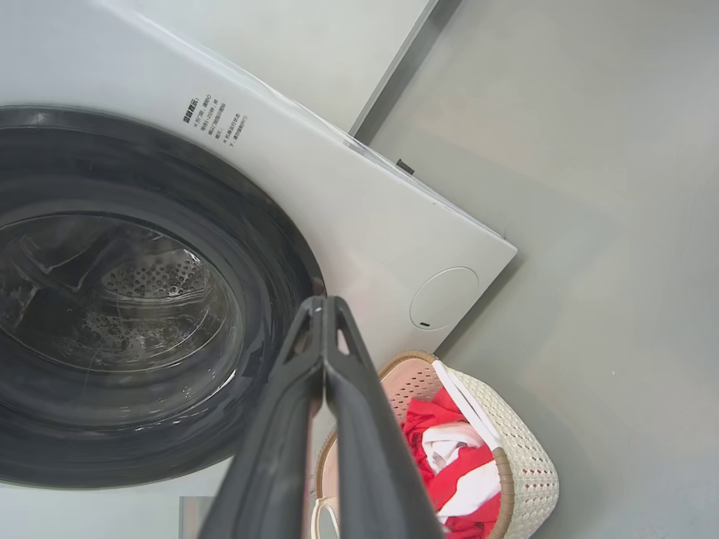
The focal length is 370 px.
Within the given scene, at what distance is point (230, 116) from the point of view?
1.105ft

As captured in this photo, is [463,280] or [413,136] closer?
[463,280]

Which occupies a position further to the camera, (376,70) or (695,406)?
(376,70)

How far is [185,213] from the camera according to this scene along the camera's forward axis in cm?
35.7

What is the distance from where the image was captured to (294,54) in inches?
33.43

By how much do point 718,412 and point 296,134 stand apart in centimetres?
46.9

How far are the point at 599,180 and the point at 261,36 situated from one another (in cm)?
71.5

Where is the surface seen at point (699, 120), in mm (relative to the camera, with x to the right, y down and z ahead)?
(392, -172, 443)

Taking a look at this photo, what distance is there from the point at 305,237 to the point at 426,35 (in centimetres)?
83.1

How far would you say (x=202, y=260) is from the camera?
41.1cm

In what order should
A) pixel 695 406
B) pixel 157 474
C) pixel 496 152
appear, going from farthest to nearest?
pixel 496 152
pixel 157 474
pixel 695 406

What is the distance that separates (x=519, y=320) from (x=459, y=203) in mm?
271

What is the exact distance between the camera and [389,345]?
1.746ft

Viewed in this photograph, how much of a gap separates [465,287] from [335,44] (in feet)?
2.17

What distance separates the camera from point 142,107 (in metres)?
0.31

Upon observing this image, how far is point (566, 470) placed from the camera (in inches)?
16.05

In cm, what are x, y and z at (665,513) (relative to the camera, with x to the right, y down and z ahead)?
(28.5, 22.6, 32.7)

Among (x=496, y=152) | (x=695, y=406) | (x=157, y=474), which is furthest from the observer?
(x=496, y=152)

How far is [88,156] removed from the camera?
30.0cm

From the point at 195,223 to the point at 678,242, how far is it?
51.3 cm

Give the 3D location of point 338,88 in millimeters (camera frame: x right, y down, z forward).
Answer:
(-52, -430, 912)

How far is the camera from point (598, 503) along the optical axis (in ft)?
1.22
